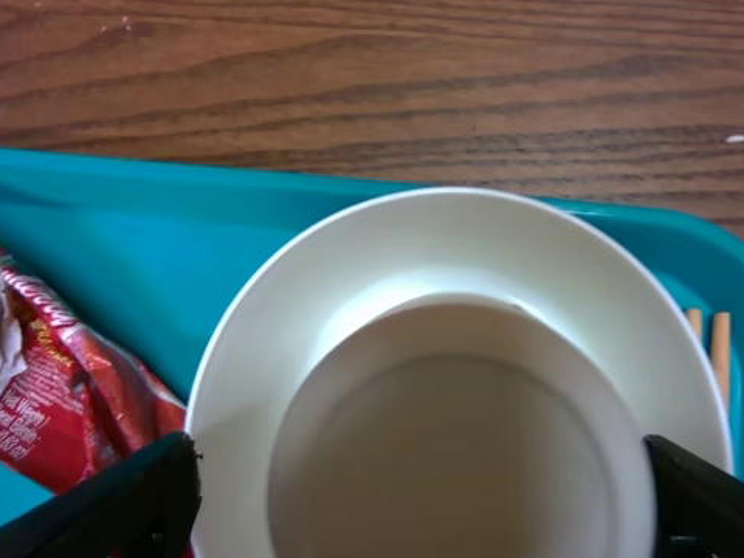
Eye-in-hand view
Give the end-effector-frame move to the white bowl at x=436, y=241, all three parts. In mm, please. -> 5 mm to the right, 29 mm up and 41 mm forward, relative to the hand.
Fingertips: closer than 80 mm to the red wrapper at x=84, y=408? -> no
